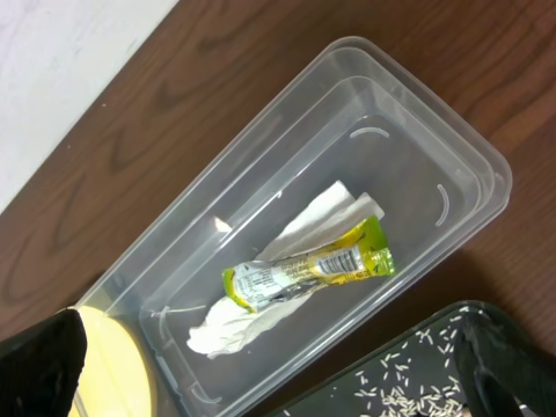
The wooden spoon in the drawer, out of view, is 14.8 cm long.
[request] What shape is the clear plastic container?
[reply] Rectangular with rounded corners
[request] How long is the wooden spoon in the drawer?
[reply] The wooden spoon is 14.8 cm long.
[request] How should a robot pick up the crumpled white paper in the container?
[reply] Pinch it gently so that the thin paper doesn't tear.
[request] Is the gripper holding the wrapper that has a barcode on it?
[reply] No, that wrapper is lying in the clear container, out of the gripper's grasp.
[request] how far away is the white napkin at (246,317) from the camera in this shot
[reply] 313 millimeters
